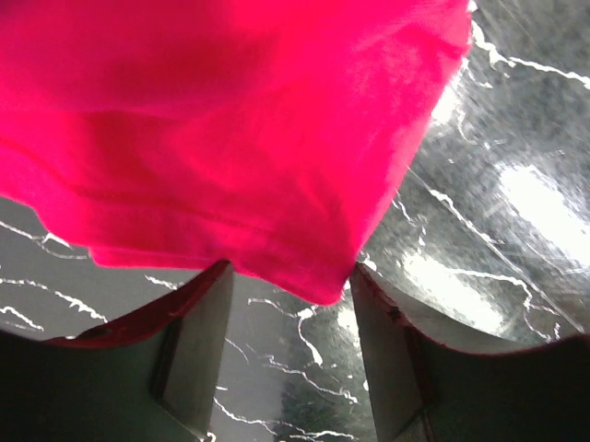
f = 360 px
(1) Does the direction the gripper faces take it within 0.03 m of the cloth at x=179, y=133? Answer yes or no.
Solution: no
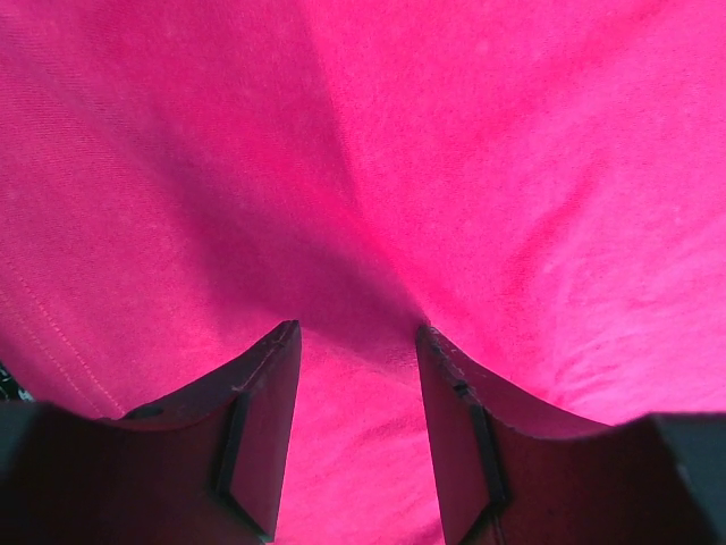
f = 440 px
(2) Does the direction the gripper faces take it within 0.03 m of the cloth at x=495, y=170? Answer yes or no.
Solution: no
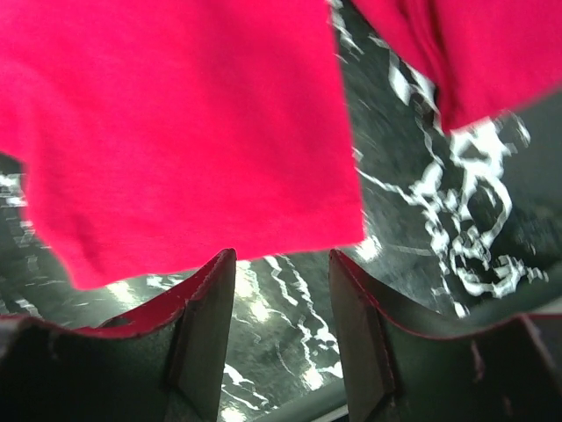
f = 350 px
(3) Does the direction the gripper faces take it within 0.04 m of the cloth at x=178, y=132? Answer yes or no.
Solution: no
